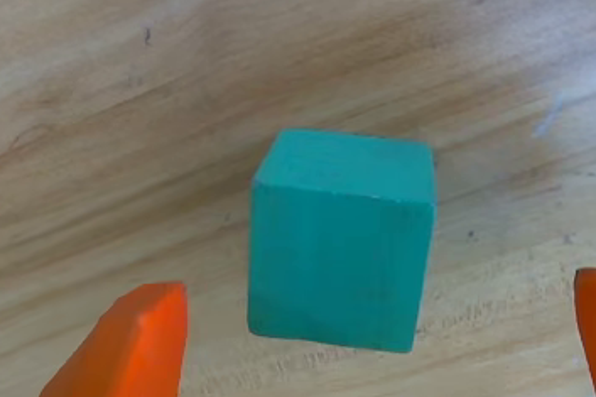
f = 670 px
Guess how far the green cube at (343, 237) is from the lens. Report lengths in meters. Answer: The green cube at (343, 237) sits about 0.148 meters away.
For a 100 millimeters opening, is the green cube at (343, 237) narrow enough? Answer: Yes.
